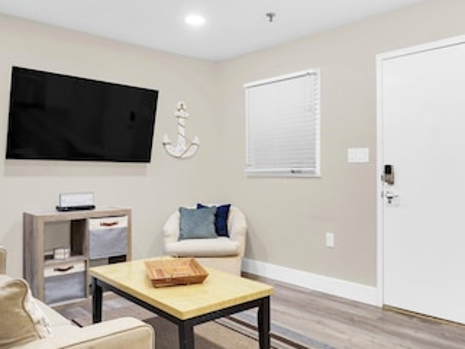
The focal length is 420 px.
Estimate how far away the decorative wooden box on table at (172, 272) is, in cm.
246.9
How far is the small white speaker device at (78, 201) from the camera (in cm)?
365.9
